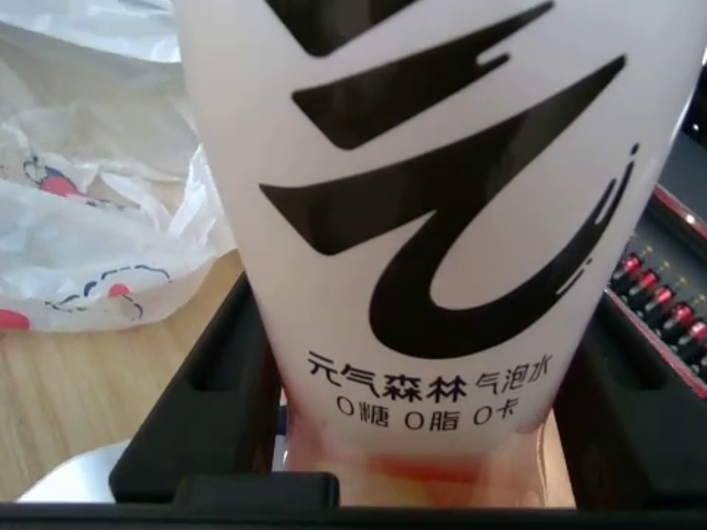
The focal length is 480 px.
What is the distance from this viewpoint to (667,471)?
0.063 metres

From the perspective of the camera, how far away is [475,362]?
0.234ft

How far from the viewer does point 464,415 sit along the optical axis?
79mm

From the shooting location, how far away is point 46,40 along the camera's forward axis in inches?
13.82

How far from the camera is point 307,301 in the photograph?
0.229 feet

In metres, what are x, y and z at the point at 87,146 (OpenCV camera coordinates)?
(-0.206, -0.092, 0.380)

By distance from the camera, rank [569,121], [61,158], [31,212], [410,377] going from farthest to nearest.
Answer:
[61,158] > [31,212] > [410,377] > [569,121]

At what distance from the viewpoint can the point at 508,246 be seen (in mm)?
59

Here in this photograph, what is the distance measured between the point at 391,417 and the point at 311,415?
0.017 meters

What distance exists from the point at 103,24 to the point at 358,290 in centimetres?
39.1

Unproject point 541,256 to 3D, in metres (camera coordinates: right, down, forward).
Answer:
(0.024, -0.001, 0.061)

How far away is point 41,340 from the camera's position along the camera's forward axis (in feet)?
0.750

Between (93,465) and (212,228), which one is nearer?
(93,465)

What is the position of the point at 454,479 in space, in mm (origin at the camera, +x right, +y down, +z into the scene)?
(19, 41, 90)

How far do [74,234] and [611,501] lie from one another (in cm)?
23.3

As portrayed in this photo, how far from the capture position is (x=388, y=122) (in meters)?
0.051

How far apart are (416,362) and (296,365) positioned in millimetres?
22

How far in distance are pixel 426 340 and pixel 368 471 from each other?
37 millimetres

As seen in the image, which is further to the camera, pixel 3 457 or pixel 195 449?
pixel 3 457

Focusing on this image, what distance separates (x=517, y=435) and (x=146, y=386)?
0.221 m

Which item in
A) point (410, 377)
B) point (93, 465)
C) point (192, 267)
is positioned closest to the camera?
point (410, 377)

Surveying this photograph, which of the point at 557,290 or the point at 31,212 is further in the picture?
the point at 31,212

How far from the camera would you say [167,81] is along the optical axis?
39.9 centimetres
